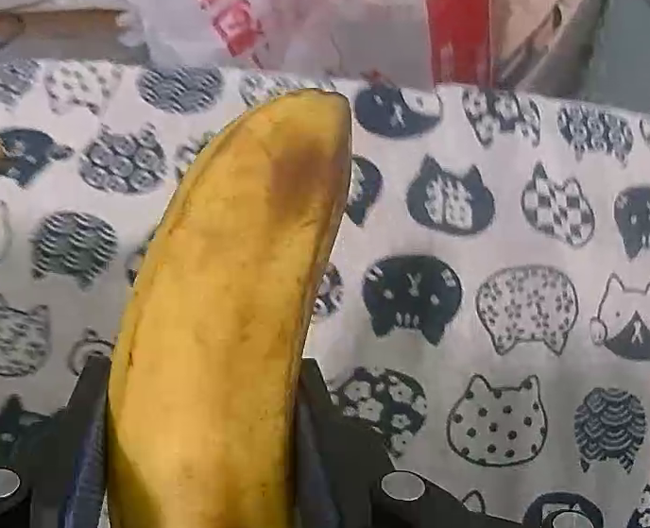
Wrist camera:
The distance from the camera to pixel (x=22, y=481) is 0.073 m.
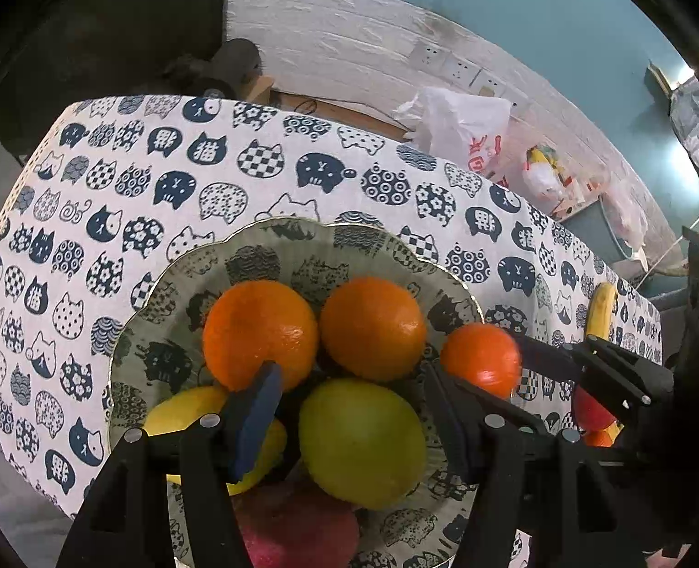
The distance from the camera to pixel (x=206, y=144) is 0.205 m.
